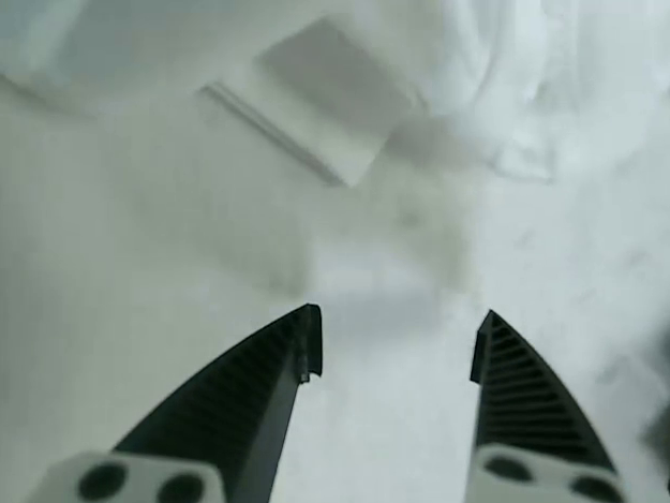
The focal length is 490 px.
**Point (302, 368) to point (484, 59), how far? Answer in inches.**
3.4 inches

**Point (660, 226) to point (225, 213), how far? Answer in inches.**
4.6 inches

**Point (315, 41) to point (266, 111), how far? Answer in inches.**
0.8 inches

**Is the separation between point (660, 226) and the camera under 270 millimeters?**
yes

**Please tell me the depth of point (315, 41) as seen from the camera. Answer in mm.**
114 millimeters

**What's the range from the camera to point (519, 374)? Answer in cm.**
10.2 centimeters

